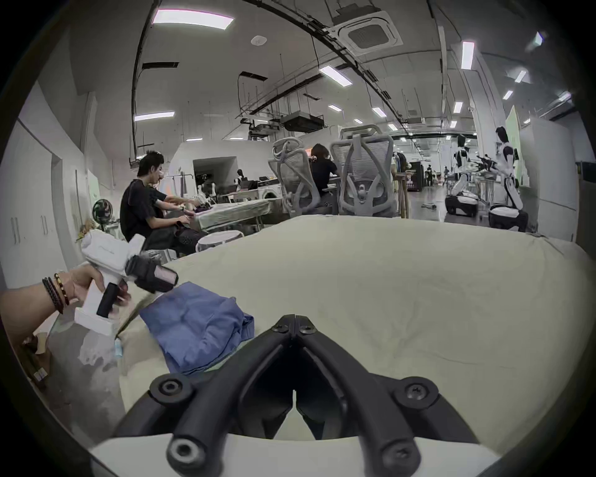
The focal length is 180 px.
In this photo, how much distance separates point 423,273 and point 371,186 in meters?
1.012

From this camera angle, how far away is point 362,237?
2.136 ft

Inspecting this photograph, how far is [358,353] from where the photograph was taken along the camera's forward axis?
20.1 centimetres

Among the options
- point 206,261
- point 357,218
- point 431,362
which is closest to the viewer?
point 431,362

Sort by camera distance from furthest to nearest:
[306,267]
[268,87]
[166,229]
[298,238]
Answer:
[268,87] → [166,229] → [298,238] → [306,267]

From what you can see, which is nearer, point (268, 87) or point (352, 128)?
point (352, 128)

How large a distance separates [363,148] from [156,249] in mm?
1749

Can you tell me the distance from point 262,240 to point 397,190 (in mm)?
1214

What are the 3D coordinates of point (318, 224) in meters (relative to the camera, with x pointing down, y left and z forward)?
(-0.080, -0.111, 0.946)

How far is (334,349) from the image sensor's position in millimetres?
70

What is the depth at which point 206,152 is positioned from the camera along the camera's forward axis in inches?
211.88

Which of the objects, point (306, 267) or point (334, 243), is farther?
point (334, 243)

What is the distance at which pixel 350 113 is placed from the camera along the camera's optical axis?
5689 mm

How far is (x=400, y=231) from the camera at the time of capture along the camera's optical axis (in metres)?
0.656

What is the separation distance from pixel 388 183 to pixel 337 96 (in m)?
6.392

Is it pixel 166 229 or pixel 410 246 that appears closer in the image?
pixel 410 246

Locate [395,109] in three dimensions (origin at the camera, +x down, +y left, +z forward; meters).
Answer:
(-5.080, -3.798, 5.020)

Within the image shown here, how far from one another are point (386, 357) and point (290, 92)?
248.68 inches

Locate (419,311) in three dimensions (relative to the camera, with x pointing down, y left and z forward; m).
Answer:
(0.127, -0.212, 0.245)

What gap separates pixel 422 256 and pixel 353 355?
1.251 feet

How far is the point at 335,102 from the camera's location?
5.470 metres

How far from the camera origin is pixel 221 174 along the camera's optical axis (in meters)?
6.009

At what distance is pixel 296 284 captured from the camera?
1.317ft
